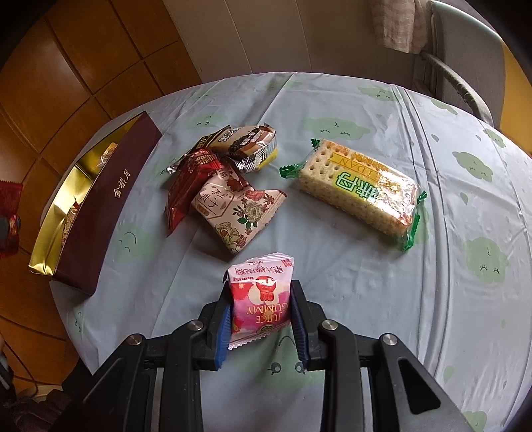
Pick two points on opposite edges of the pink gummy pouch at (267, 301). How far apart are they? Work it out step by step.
Real size ≈ 2.8 cm
Edges: (232, 301), (289, 301)
Size in pixels = 289 - 232 = 57 px
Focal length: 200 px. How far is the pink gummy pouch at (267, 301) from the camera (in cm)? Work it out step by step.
Distance = focal length · real size / size in pixels = 200 · 2.8 / 57 = 9.8 cm
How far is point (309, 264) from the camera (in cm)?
12.6
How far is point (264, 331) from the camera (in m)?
0.098
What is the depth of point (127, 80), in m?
0.684
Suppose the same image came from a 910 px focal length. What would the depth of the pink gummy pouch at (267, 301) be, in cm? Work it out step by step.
Distance = focal length · real size / size in pixels = 910 · 2.8 / 57 = 44.7 cm
